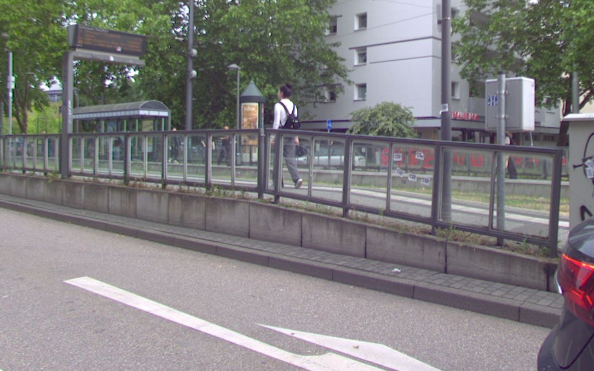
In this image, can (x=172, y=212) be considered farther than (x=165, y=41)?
No

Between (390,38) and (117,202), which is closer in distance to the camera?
(117,202)

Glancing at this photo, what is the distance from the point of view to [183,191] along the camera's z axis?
342 inches

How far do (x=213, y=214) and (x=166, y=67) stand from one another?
1278 inches

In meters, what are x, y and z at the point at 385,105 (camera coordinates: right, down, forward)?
(5.66, -4.89, 33.98)

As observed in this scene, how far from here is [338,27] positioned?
4417 centimetres

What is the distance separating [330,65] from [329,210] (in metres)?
33.3

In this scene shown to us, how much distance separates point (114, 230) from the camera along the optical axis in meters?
9.02

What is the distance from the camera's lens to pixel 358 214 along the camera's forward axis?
242 inches

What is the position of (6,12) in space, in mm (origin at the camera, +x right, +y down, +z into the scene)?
(-22151, -12899, 42675)

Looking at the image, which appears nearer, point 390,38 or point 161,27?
point 161,27

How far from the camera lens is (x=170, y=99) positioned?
46.6 meters

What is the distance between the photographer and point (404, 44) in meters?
39.6

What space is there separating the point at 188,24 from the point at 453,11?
42139 mm

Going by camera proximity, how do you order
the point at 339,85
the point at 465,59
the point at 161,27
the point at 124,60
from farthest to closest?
the point at 339,85 → the point at 161,27 → the point at 465,59 → the point at 124,60

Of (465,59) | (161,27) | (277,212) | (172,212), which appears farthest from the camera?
(161,27)

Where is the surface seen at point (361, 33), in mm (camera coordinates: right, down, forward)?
(5149, -11755, 42488)

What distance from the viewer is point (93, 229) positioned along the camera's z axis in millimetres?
9477

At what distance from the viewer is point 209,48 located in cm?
4166

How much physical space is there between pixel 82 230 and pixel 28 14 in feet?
121

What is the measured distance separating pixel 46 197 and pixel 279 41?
23798 mm

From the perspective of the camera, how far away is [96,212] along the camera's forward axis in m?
10.5

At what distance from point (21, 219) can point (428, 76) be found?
32081mm
